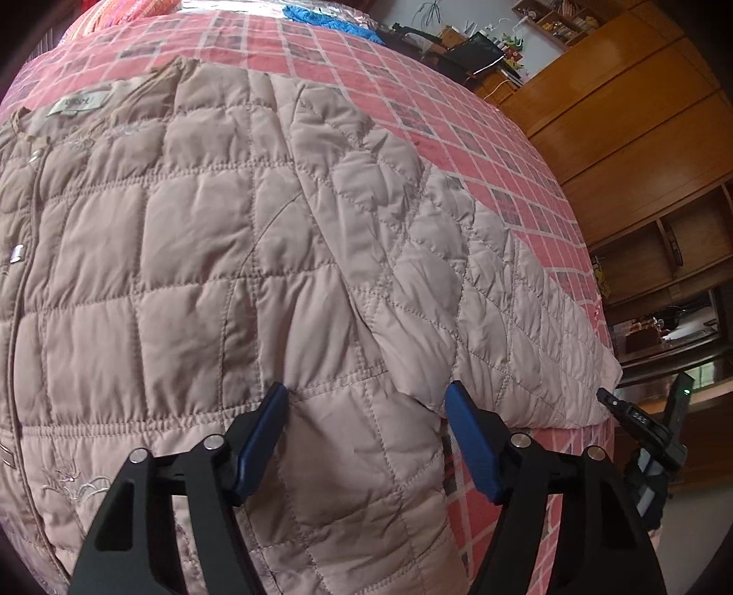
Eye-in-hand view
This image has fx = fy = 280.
What's the z-distance of point [287, 503] from the camera (cm)?
10.9
At what distance from the camera does the beige quilted jacket at [220, 256] appear (cm)?
12.8
Of point [457, 222] and point [371, 71], which one is farther from the camera?
point [371, 71]
Looking at this photo, is point [478, 252] or point [543, 113] farther from where the picture was taken?
point [543, 113]
For this photo, is point [443, 538] or point [491, 351] closer to the camera?
point [443, 538]
Measure how far point [543, 113] and the beige quilted jacket at [220, 256] are from each other. (Unit: cm)
180.8
